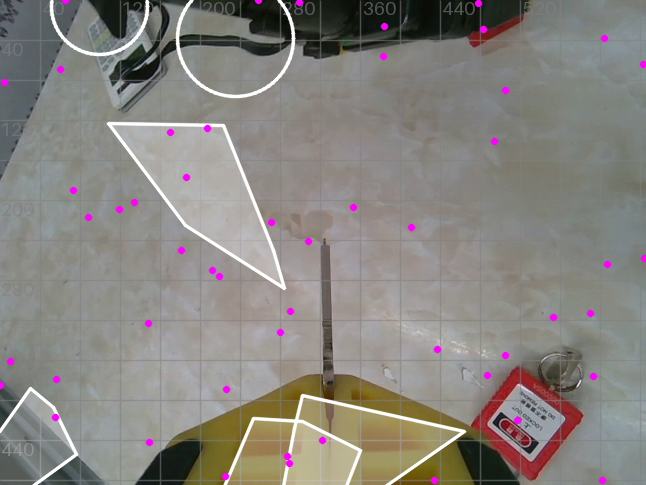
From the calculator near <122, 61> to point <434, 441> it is 54 cm.
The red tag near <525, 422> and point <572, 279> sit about 9 cm from each other.
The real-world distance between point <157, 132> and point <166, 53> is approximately 10 cm.
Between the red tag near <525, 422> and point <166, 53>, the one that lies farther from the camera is point <166, 53>.
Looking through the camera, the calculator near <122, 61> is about 47 cm away.
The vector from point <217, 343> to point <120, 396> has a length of 12 cm.
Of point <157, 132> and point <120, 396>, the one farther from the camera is point <157, 132>.
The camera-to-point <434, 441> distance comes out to 6 cm.
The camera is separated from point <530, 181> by 26 cm.
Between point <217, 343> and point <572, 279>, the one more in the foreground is point <572, 279>.
